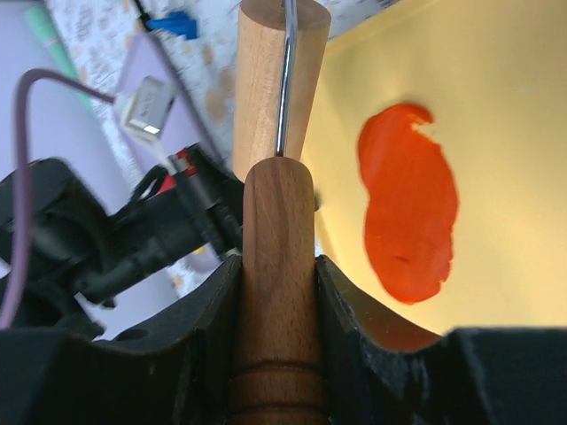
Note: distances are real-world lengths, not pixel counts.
The estimated distance from the spot at (525,125) to the spot at (358,393) is 206 mm.
The photo places the spot at (386,300) at a depth of 345 mm.
In this image, the depth of the spot at (562,151) is roughly 207 mm.
The camera's distance to the spot at (362,172) comes out to 308 mm.
In this image, the depth of the spot at (64,184) is roughly 240 mm.
Comparing the spot at (94,23) with the spot at (525,125), the nearer to the camera is the spot at (525,125).
The 3D distance between the spot at (94,23) and the spot at (362,172) comes to 492 mm.
